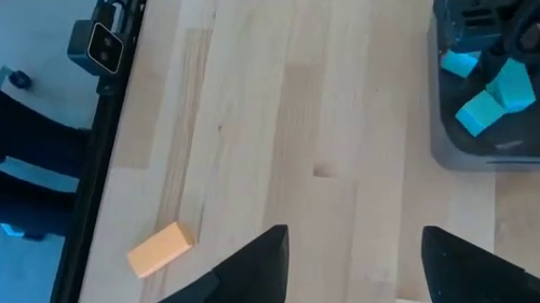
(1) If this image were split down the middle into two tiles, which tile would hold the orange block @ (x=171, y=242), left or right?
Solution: Left
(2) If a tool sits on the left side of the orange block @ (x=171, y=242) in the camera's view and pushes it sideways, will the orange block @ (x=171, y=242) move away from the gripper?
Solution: No
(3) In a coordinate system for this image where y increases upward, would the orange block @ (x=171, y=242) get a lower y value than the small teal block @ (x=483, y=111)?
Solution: Yes
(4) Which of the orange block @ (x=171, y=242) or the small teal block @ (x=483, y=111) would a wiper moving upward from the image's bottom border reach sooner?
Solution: The orange block
